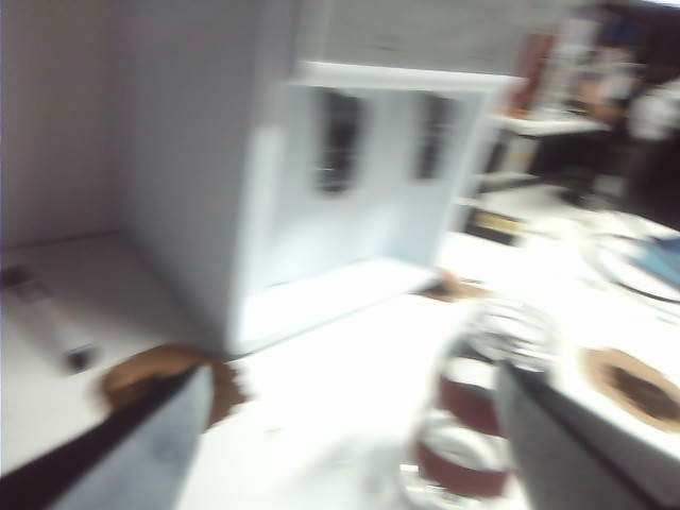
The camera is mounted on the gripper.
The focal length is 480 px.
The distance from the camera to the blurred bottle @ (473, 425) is 24.9 cm.
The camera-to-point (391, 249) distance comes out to 51.8 cm.
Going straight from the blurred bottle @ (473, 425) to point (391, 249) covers 28.6 cm.
